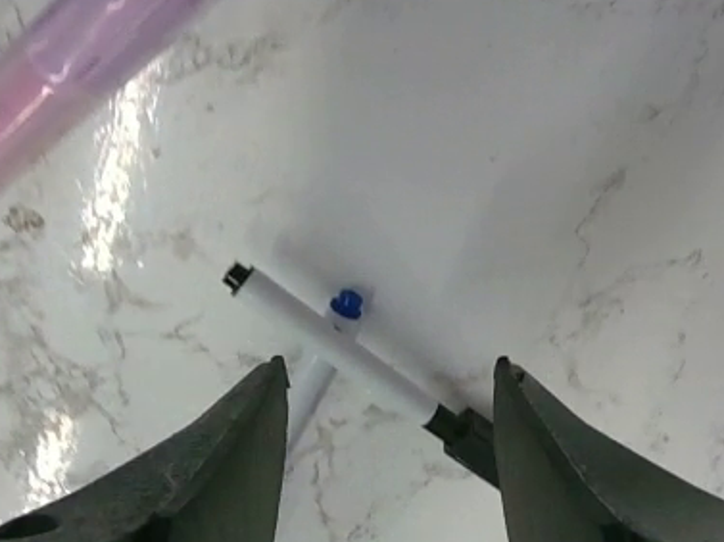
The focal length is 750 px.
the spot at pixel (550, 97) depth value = 19.4 cm
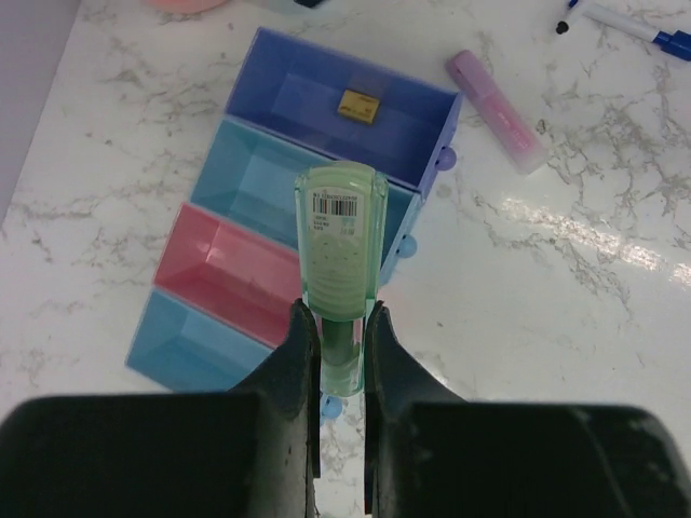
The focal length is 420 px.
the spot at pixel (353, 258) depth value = 12.7 cm
